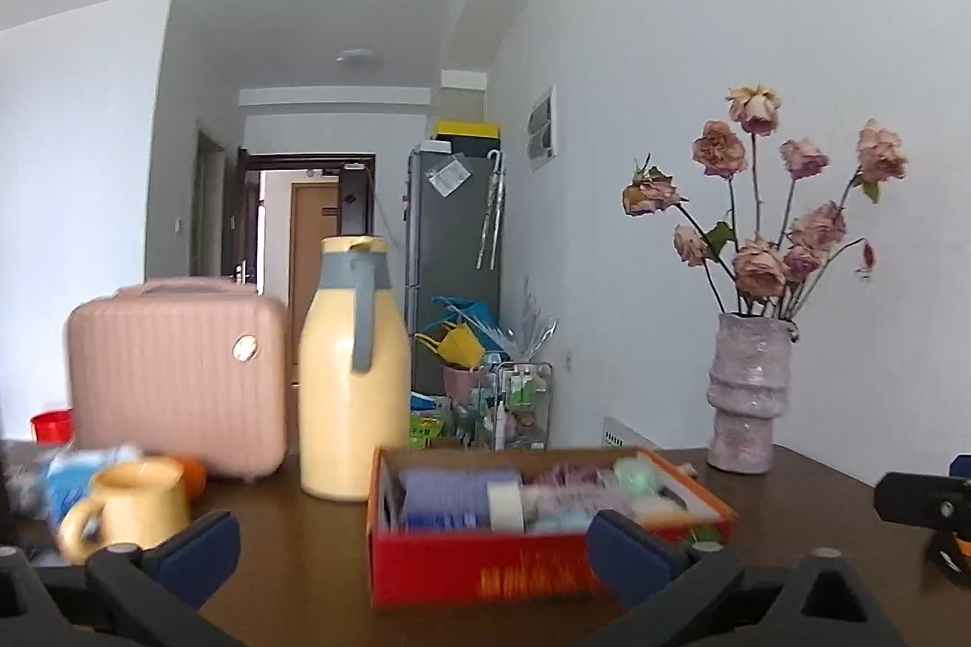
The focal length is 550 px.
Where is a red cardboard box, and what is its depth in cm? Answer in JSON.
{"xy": [495, 574], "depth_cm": 41.2}
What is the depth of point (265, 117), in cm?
434.6
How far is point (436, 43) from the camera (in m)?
3.229
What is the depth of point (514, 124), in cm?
278.9
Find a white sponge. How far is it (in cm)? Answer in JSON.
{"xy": [506, 505], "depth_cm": 50.7}
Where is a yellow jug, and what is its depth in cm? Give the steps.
Position in the image: (352, 388)
Edge pixels: (297, 368), (410, 368)
Span in pixels = 410 − 297 = 113 px
True span ≈ 13.2 cm
Depth = focal length × true span ÷ span in pixels = 550 × 13.2 ÷ 113 = 64.2 cm
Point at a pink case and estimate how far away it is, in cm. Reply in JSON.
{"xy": [176, 380], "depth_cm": 62.6}
